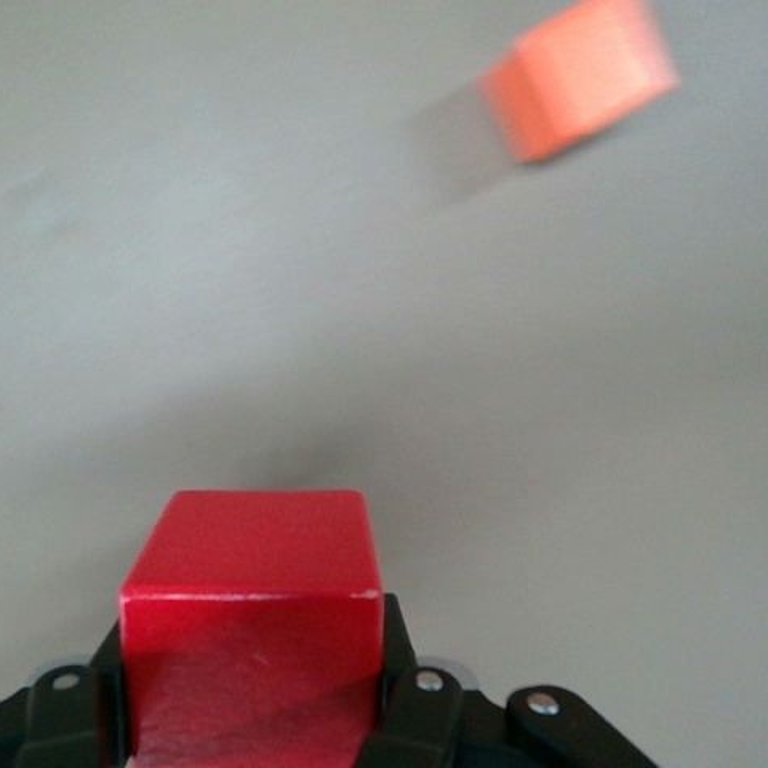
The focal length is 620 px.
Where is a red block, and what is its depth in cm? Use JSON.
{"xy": [253, 592], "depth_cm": 12.0}
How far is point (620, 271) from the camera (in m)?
0.334
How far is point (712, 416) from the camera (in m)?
0.350
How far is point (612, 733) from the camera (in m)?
0.099
